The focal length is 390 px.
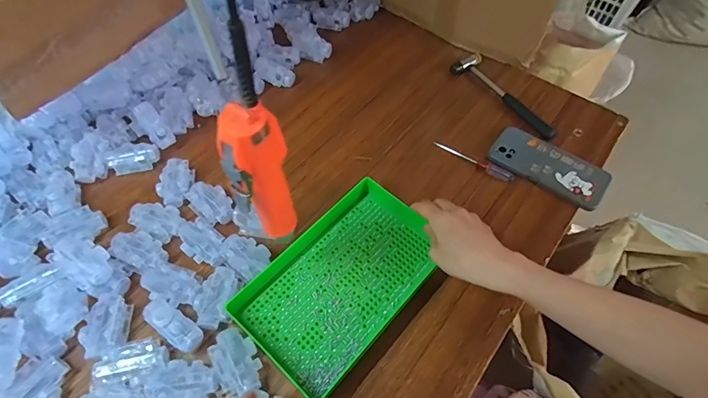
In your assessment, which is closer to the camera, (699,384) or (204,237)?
(699,384)

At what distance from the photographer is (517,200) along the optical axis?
1.813 ft

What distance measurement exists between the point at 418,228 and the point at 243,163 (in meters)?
0.29

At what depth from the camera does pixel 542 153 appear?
581mm

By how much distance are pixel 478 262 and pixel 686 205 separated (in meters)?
1.57

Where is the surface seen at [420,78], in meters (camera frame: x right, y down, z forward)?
(0.117, -0.213, 0.698)

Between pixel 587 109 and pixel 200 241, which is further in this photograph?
pixel 587 109

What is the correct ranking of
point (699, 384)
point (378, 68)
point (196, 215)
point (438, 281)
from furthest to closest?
point (378, 68)
point (196, 215)
point (438, 281)
point (699, 384)

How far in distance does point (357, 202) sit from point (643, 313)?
0.33 m

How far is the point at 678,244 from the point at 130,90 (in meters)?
0.94

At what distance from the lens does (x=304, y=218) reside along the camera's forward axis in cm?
54.4

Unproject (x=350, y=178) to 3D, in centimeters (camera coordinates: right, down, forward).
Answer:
(-0.6, -3.0, 57.5)

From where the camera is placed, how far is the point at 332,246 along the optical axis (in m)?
0.51

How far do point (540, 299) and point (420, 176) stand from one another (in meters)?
0.26

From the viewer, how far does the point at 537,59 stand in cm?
72.9

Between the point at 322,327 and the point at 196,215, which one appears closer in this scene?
the point at 322,327

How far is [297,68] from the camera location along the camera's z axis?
27.69 inches

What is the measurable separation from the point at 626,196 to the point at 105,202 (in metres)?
1.78

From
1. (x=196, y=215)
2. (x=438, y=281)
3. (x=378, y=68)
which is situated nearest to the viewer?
(x=438, y=281)

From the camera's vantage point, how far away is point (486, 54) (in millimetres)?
717

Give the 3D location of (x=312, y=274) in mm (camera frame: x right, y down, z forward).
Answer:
(-51, 92, 484)

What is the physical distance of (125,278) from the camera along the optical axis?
478 mm

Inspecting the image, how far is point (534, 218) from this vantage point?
1.767 feet
